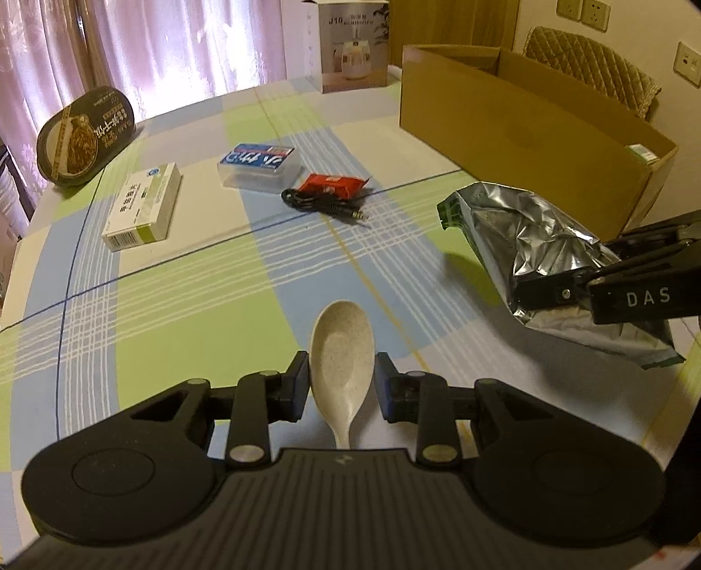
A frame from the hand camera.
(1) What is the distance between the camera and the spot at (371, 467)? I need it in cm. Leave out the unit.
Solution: 5.8
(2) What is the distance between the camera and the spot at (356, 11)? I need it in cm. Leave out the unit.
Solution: 42.6
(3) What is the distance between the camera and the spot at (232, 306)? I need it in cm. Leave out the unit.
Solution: 25.1
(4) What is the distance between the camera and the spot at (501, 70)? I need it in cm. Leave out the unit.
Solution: 43.2
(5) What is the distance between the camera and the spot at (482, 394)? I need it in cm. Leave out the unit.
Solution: 8.8
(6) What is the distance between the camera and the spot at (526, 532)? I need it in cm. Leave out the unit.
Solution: 3.7
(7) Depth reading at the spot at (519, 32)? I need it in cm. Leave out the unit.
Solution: 70.8
